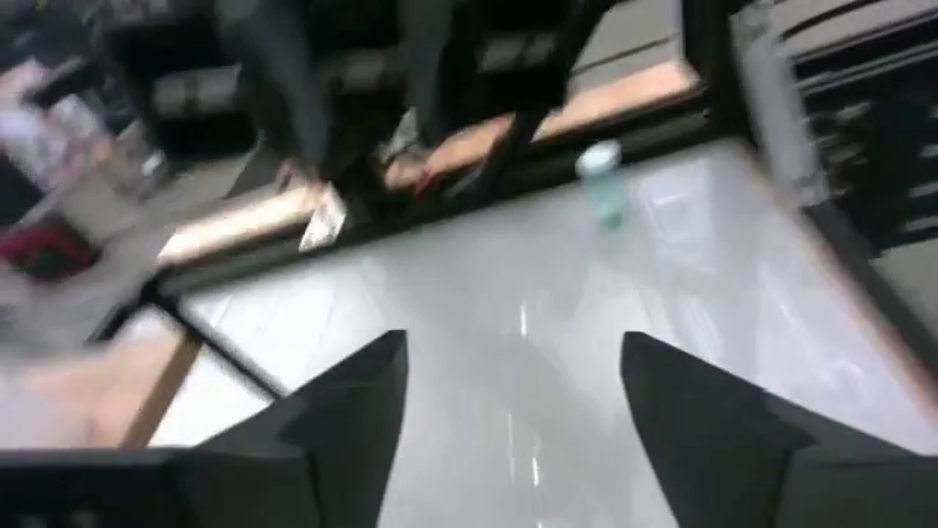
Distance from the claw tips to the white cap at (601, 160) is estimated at 28.4cm.
